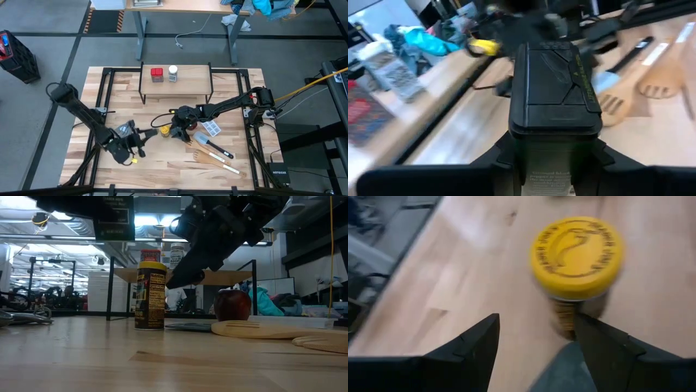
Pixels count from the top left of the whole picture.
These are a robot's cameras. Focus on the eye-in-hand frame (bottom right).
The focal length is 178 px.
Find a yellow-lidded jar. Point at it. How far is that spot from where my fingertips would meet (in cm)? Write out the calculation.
Where the fingertips would meet: at (539, 324), depth ≈ 10.9 cm
Yellow-lidded jar: at (576, 251), depth ≈ 8.5 cm
Forward = object depth - fingertip depth = 8.5 - 10.9 = -2.4 cm
Right of the fingertips ≈ 1.6 cm
Down from the fingertips ≈ -3.9 cm
Straight-line distance = √(forward² + right² + down²) = √((-2.4)² + 1.6² + (-3.9)²) = 4.9 cm
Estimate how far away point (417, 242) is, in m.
0.311
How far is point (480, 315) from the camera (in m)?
0.211
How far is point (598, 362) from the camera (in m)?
0.083
